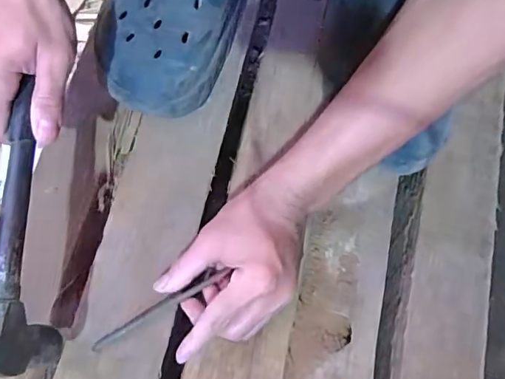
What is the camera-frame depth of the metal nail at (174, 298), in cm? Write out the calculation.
Edge pixels: (92, 345), (228, 267)
True span parallel to the image plane ≈ 12.0 cm
Span in pixels = sqrt((228 - 92)^2 + (345 - 267)^2) = 157 px
Focal length ≈ 480 px
Distance from the camera = focal length * true span / span in pixels = 480 * 12.0 / 157 = 36.7 cm
